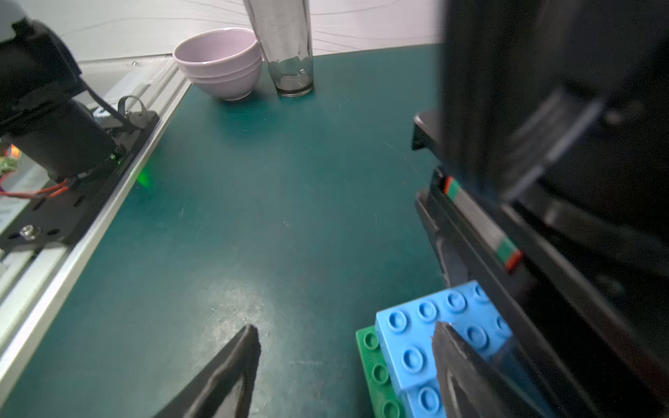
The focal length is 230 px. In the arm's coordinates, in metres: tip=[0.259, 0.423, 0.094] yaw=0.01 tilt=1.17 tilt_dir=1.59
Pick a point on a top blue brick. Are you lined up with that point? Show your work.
Top blue brick: pixel (400, 325)
Spot straight below the gripper: (344, 374)
Gap right in the picture ≈ 0.029 m
Gap up in the picture ≈ 0.015 m
Picture right, in the arm's axes = (cos(yaw), sin(yaw)) = (cos(0.01), sin(0.01)) = (1.000, 0.010)
Picture up, in the arm's axes = (-sin(yaw), cos(yaw)) = (-0.010, 1.000)
Move = gap right × picture right + gap up × picture up = 0.029 × (1.000, 0.010) + 0.015 × (-0.010, 1.000) = (0.029, 0.015) m
Goal = tip + move = (0.259, 0.423) + (0.029, 0.015) = (0.288, 0.438) m
Length of the move = √(0.029² + 0.015²) = 0.033 m
Lined up (within 0.02 m)? 0.033 ≥ 0.02, so no
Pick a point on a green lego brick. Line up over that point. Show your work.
Green lego brick: pixel (386, 402)
Spot straight below the gripper: (344, 374)
Gap right in the picture ≈ 0.021 m
Gap up in the picture ≈ -0.015 m
Picture right, in the arm's axes = (cos(yaw), sin(yaw)) = (cos(0.01), sin(0.01)) = (1.000, 0.010)
Picture up, in the arm's axes = (-sin(yaw), cos(yaw)) = (-0.010, 1.000)
Move = gap right × picture right + gap up × picture up = 0.021 × (1.000, 0.010) + (-0.015) × (-0.010, 1.000) = (0.021, -0.015) m
Goal = tip + move = (0.259, 0.423) + (0.021, -0.015) = (0.280, 0.408) m
Length of the move = √(0.021² + (-0.015)²) = 0.026 m
Lined up already (within 0.02 m)? 0.026 ≥ 0.02, so no
